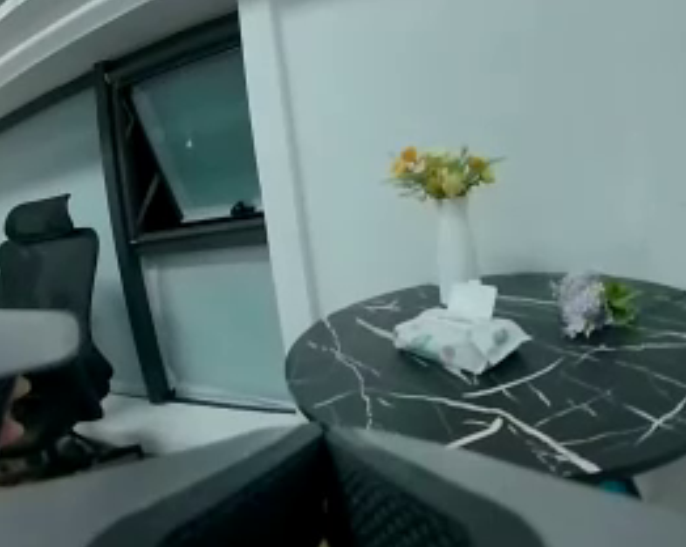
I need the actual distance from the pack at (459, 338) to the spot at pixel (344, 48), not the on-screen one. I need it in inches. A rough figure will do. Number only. 37
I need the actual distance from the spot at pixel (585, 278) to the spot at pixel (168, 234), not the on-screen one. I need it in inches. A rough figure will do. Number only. 65
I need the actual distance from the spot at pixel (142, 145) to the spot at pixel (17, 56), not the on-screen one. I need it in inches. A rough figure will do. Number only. 32
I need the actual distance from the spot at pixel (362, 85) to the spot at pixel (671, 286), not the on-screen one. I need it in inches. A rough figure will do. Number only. 37
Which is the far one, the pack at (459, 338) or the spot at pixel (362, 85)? spot at pixel (362, 85)
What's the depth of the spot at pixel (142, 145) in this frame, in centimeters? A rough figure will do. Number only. 183
